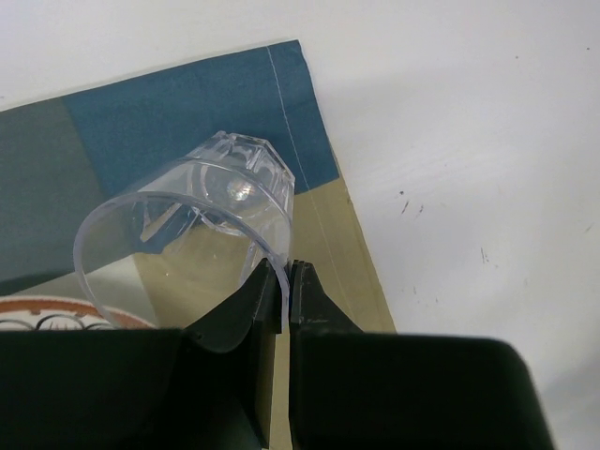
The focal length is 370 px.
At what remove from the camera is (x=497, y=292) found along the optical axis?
12.31 inches

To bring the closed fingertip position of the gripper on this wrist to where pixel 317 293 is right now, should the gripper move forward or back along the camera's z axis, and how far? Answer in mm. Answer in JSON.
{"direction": "back", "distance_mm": 43}

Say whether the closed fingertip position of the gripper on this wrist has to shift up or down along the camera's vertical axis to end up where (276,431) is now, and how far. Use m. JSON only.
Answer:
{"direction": "down", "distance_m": 0.129}

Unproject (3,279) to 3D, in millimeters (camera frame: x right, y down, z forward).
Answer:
(-168, 29, 206)

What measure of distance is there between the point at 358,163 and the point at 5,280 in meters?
0.231

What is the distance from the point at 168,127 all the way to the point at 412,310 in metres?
0.221

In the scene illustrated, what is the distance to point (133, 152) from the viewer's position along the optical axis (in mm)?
222

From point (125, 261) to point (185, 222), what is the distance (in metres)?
0.044

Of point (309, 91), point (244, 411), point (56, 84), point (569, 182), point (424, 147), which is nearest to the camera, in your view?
point (244, 411)

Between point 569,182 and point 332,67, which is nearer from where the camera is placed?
point 332,67

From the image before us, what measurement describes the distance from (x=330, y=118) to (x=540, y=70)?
0.200m

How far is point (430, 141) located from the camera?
28.4 centimetres

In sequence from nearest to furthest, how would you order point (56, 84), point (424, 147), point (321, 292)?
point (321, 292) → point (56, 84) → point (424, 147)

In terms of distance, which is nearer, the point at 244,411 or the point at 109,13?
the point at 244,411

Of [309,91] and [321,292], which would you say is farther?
[309,91]

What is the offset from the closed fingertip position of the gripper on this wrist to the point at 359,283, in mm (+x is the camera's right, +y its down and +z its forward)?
(50, 24, 123)

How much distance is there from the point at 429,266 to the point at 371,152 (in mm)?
102

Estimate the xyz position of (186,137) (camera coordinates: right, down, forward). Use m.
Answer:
(-0.071, -0.057, 0.230)

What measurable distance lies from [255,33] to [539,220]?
0.281 metres

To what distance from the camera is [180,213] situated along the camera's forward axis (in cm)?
22.1

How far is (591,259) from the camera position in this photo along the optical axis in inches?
13.43

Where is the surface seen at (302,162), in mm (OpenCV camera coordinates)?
(2, -45, 253)

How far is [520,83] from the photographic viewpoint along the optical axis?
30.6 centimetres

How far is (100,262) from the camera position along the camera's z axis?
219mm

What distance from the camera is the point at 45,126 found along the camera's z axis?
208 millimetres

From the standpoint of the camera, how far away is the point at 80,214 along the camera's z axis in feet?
0.707

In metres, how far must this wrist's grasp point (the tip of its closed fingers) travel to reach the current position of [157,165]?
0.125
